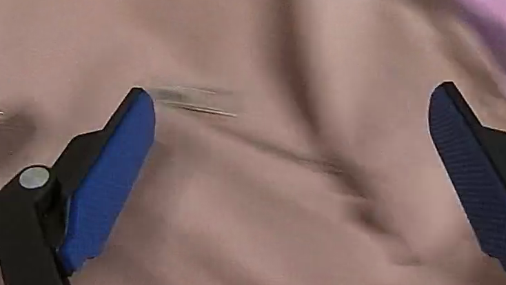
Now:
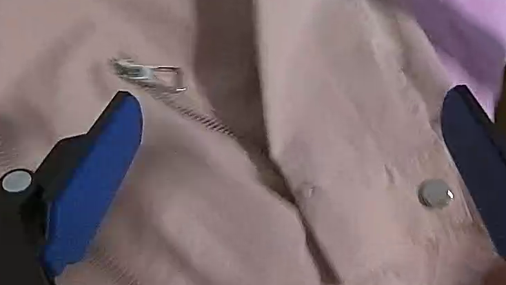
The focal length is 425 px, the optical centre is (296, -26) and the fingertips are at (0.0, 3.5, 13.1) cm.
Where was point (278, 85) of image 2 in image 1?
[328, 100]
